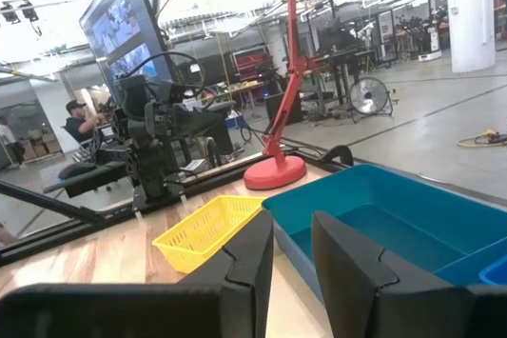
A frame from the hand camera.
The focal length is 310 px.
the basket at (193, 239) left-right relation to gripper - Left.
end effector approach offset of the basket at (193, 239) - 0.33 meters.
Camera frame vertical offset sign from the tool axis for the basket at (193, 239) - Down.
